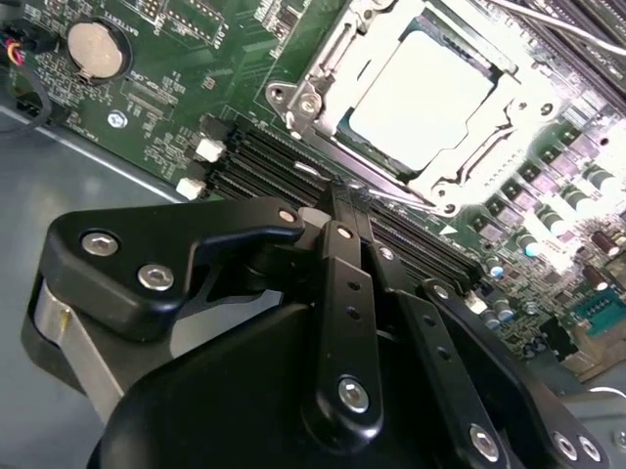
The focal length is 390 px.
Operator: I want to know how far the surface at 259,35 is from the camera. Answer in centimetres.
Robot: 14.5
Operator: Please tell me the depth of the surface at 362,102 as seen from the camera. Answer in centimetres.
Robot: 15.0
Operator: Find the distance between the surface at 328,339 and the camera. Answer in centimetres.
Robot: 7.2
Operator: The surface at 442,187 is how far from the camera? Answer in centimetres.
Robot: 17.0
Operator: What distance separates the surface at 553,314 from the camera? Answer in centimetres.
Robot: 21.7
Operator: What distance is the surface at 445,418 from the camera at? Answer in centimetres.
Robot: 6.6
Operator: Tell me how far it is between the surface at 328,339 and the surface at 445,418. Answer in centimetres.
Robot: 2.4
